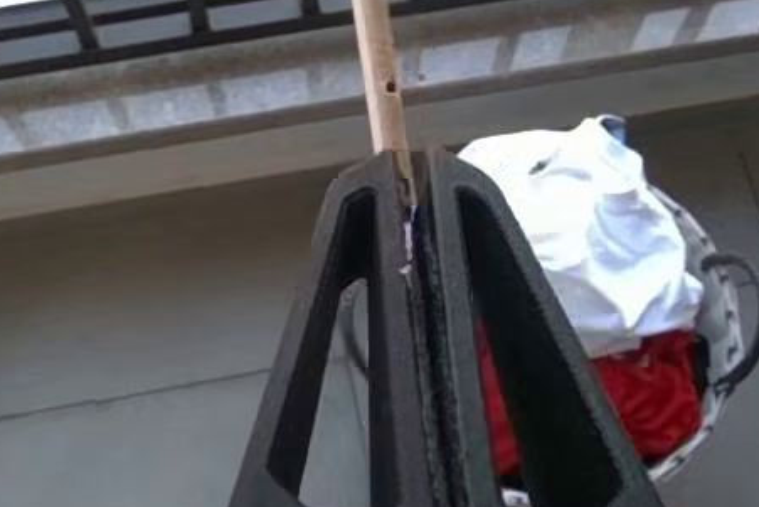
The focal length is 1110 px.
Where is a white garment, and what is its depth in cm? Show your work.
Position in the image: (591, 216)
Edges: (534, 132), (663, 331)
Apparent size = √((663 - 534)² + (331 - 132)²) = 237 px
True size ≈ 23.9 cm
Distance = focal length · true size / apparent size = 1110 · 23.9 / 237 = 111.9 cm
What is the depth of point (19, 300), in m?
1.464
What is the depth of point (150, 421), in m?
1.418
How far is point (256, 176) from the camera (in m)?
1.434
